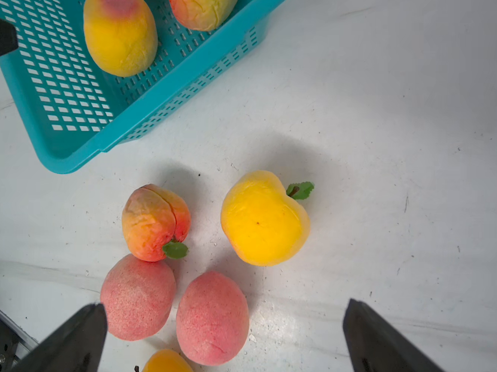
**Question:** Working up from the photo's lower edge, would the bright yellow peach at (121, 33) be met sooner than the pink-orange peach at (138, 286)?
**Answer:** no

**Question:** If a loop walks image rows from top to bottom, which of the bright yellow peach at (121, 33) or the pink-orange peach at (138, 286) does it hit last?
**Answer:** the pink-orange peach

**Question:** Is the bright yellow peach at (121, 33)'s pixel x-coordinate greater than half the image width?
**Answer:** no

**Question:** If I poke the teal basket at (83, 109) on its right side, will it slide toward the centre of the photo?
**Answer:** no

